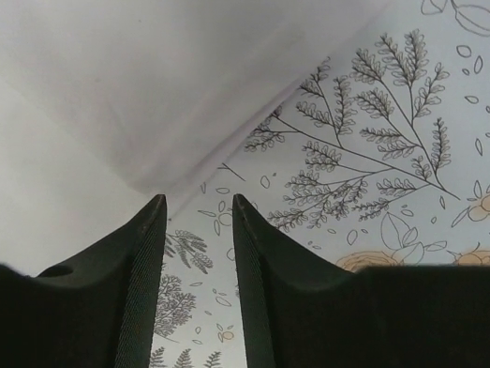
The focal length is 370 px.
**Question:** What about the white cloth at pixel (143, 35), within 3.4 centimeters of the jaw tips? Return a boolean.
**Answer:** False

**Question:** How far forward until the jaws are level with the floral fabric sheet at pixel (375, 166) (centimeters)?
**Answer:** 2.2 centimeters ahead.

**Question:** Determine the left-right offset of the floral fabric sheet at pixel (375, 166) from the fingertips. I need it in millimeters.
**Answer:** Approximately 80 millimeters to the right.

